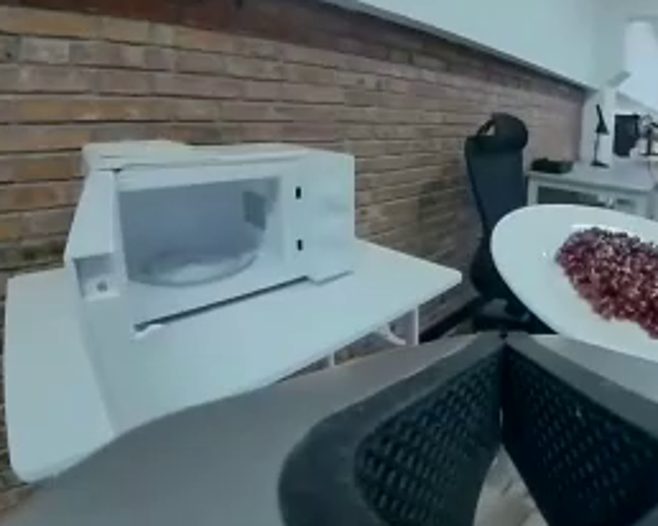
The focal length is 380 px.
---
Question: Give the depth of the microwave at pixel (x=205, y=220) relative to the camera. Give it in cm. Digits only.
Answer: 93.6

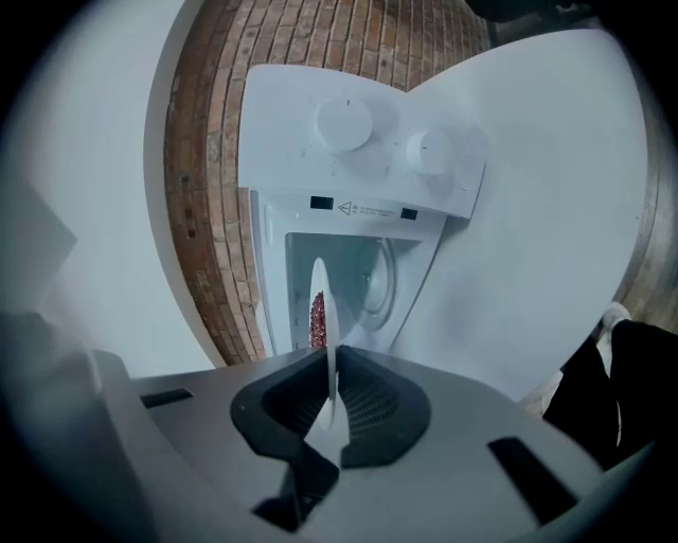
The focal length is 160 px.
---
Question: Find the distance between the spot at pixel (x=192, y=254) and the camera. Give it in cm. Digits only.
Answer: 49.4

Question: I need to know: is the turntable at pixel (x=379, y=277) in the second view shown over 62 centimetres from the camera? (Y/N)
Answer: N

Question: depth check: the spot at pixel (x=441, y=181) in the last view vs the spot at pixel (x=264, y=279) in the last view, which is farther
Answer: spot at pixel (x=264, y=279) in the last view

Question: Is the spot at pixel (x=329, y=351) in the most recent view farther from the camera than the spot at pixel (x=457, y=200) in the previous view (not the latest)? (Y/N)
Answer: N

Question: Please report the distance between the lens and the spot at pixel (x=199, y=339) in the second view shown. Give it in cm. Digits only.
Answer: 56.1

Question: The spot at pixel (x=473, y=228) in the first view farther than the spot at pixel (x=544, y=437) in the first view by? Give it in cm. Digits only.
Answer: 179.8

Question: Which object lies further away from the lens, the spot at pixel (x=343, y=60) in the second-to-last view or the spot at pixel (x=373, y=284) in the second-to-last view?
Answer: spot at pixel (x=343, y=60) in the second-to-last view

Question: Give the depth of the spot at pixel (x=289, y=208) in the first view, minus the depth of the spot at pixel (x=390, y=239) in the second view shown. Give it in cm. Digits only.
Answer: 49.0

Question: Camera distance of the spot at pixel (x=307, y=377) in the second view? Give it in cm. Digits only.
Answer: 7.8

